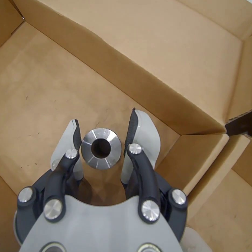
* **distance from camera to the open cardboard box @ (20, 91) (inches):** 7
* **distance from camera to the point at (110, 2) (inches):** 6
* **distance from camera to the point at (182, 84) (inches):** 4
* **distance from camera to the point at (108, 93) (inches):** 7
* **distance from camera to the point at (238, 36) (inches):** 8
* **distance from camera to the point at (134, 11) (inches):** 6
